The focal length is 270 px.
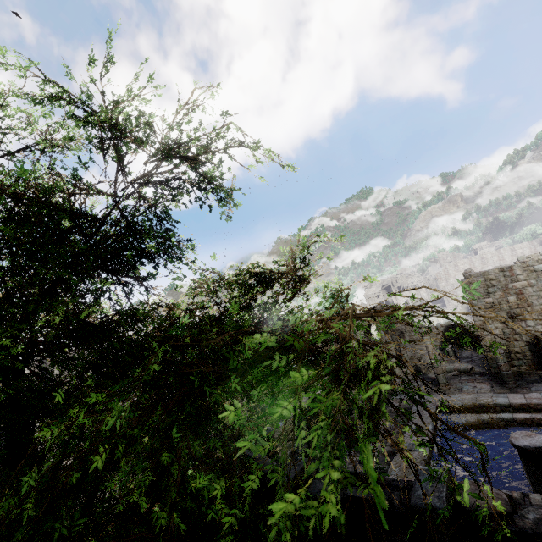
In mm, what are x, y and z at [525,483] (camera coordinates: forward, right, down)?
(9562, 8980, 7486)

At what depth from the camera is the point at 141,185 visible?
2.88 metres

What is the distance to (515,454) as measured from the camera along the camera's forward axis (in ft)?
36.4

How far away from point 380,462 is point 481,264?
6156cm

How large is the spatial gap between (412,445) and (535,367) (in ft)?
39.0

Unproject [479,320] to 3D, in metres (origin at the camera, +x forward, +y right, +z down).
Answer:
(18.78, 14.47, 3.43)

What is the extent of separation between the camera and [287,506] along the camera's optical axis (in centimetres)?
78

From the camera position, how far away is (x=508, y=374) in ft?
52.5

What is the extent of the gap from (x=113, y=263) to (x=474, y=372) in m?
24.3

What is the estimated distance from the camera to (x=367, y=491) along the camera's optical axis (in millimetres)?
1120

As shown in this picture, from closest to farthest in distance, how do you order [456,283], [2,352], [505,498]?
[2,352] → [505,498] → [456,283]

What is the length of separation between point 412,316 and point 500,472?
13717mm

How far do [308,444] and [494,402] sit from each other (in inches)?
391

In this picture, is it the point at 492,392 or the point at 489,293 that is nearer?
the point at 492,392

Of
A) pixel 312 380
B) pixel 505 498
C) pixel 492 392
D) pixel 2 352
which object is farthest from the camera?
pixel 492 392

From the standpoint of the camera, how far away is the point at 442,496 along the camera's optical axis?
146 inches

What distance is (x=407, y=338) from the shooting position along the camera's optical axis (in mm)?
30469

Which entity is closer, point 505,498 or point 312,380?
point 312,380

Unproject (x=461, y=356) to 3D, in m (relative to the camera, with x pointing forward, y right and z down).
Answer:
(23.78, 16.76, 7.47)

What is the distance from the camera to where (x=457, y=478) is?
35.1ft

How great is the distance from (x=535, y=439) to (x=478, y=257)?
218ft

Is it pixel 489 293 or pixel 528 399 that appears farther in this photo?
pixel 489 293

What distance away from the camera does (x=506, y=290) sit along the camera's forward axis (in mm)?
18203
